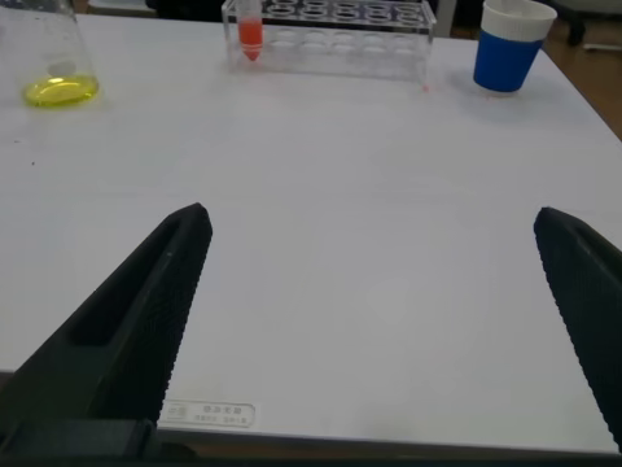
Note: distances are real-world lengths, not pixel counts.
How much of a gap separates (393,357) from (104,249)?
21.3 centimetres

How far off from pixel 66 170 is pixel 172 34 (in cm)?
32.1

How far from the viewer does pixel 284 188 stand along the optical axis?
35.8 centimetres

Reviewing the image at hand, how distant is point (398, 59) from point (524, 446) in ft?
1.465

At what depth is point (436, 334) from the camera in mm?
255

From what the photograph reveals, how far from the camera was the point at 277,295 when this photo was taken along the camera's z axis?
0.911 feet

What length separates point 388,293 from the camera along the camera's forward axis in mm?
278

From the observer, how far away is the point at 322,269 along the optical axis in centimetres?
29.4

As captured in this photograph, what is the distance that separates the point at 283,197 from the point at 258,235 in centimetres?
4.7

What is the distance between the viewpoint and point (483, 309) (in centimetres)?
26.8

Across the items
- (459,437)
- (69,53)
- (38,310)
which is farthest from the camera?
(69,53)

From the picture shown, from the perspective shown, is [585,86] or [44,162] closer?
[44,162]

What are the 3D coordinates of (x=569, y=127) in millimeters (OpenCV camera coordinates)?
(282, -115, 437)

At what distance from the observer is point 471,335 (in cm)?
25.4

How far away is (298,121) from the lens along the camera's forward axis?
438 mm

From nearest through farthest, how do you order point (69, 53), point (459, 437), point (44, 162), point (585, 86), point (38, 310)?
point (459, 437)
point (38, 310)
point (44, 162)
point (69, 53)
point (585, 86)

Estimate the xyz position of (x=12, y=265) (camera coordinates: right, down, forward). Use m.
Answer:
(-0.200, 0.021, 0.296)

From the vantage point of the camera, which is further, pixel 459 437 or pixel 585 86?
pixel 585 86

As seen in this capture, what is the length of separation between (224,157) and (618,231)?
340mm

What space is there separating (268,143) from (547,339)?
0.943 ft

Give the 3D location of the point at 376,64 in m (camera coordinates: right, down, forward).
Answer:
(0.082, -0.209, 0.517)

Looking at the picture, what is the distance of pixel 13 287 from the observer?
282 mm

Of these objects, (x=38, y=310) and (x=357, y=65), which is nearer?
(x=38, y=310)
